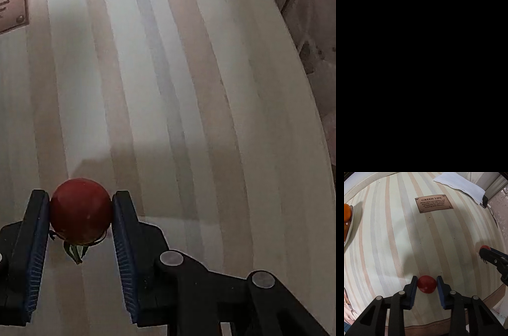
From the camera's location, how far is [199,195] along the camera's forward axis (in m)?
0.140

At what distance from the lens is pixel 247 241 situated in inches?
5.44

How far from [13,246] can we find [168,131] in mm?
87

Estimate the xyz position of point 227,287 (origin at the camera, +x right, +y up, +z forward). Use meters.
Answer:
(0.018, -0.033, 0.079)

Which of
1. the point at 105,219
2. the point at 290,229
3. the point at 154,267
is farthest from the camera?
the point at 290,229

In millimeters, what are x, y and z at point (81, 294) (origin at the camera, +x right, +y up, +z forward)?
(-38, -63, 139)

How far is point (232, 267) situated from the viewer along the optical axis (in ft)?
0.452

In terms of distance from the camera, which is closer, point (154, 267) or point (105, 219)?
point (154, 267)

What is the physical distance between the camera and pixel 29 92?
146 mm

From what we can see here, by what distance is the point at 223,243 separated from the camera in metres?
0.138

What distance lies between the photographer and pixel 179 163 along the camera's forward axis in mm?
141

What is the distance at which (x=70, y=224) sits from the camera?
10.7 cm

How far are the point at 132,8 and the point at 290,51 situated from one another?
8.7 centimetres

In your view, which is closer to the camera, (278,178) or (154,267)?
(154,267)

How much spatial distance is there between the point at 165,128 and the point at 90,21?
0.232 feet

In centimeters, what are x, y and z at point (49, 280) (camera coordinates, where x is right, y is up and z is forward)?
(-5.5, -5.9, 13.9)

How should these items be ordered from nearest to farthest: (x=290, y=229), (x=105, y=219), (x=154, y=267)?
(x=154, y=267), (x=105, y=219), (x=290, y=229)

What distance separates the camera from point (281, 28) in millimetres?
143

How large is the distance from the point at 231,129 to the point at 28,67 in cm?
11.0

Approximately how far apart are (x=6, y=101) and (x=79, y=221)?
86 millimetres

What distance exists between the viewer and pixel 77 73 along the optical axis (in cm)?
14.5

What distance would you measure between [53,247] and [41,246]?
5.3cm
